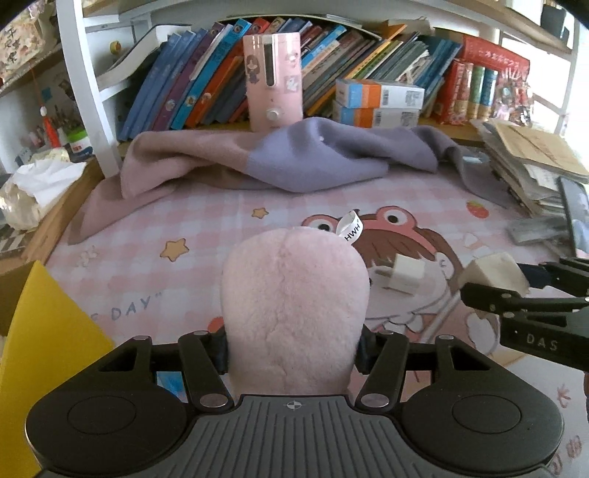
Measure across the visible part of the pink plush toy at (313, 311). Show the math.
Actual size: about 5.9 cm
Edge pixels: (222, 312), (366, 311)
Apparent size = sqrt((366 - 222)^2 + (312 - 311)^2) = 144 px
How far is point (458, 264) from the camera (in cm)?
26.2
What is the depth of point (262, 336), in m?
0.101
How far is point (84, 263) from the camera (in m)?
0.278
